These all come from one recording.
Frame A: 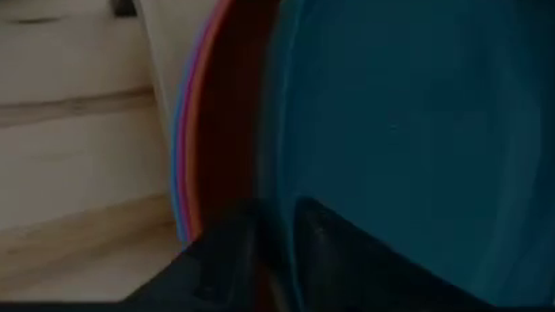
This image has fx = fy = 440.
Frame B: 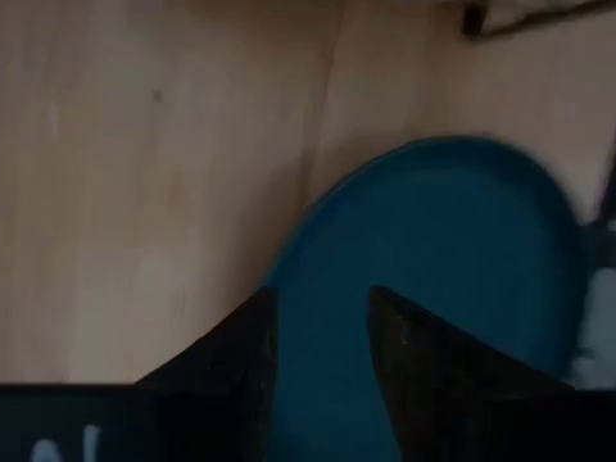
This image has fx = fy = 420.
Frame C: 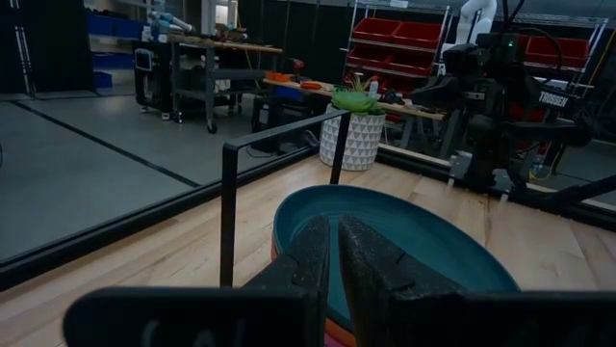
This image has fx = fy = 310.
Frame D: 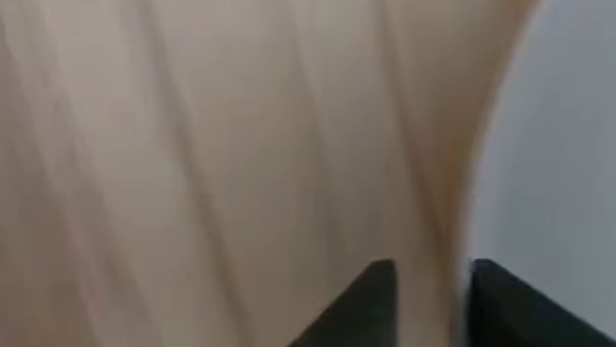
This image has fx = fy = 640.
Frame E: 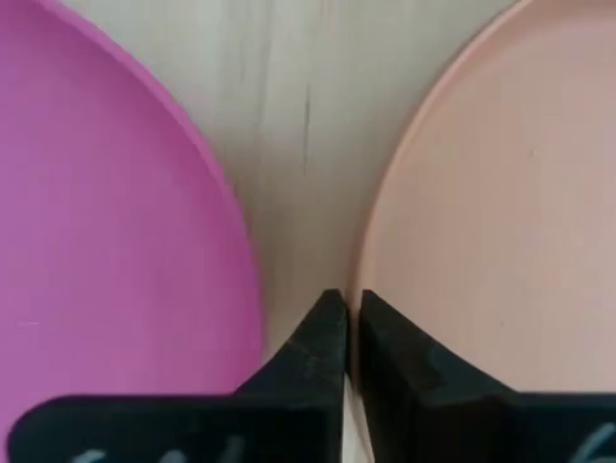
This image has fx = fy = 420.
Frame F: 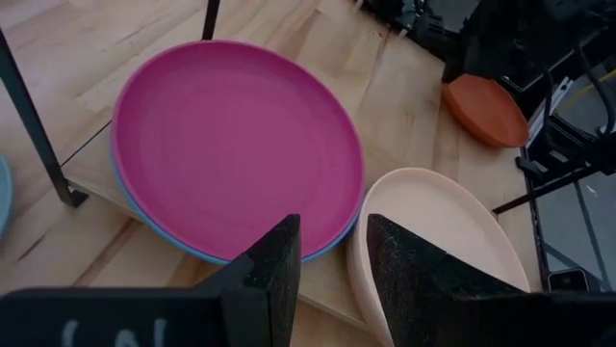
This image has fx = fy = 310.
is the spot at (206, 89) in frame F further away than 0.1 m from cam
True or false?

True

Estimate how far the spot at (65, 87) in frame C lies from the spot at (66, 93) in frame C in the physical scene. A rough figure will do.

0.09 m

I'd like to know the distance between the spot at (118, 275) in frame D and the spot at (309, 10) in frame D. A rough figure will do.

0.06 m

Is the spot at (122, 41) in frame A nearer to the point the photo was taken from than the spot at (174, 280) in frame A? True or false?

False

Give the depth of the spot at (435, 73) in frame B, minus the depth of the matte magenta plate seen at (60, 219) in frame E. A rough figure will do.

0.07 m

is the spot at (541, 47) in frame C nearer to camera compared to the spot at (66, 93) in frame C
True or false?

True

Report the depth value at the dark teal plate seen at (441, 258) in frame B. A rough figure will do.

0.22 m

